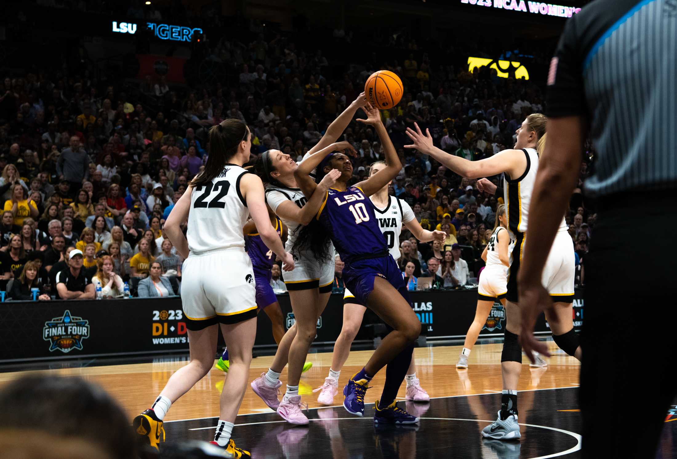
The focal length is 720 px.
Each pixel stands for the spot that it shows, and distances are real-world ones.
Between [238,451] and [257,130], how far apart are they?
1524cm

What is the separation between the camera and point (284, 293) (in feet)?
41.9

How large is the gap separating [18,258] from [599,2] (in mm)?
11582

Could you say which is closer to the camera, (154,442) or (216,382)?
(154,442)

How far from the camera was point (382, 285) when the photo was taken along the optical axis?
560 cm

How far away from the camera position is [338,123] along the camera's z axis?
21.1 ft

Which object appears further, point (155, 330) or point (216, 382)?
point (155, 330)

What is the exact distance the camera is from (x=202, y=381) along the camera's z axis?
904 centimetres

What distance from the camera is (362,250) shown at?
19.0ft

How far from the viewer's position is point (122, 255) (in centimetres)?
1268

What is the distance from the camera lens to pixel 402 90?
267 inches

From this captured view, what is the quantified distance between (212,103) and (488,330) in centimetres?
964

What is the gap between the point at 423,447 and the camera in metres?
5.04

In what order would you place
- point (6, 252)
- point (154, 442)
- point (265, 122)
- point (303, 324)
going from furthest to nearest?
point (265, 122) > point (6, 252) > point (303, 324) > point (154, 442)

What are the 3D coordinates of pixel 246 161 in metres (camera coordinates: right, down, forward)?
(-0.66, -0.49, 5.14)

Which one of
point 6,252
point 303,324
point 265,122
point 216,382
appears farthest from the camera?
point 265,122

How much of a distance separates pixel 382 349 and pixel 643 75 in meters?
4.06

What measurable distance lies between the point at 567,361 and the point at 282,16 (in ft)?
66.4

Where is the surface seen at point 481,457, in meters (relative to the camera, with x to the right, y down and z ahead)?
(0.93, 1.49, 4.71)

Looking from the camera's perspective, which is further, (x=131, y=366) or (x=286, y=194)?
(x=131, y=366)

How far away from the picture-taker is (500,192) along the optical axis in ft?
21.1

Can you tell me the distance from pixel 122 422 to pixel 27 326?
11.4 metres

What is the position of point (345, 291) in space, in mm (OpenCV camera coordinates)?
(75, 673, 7793)
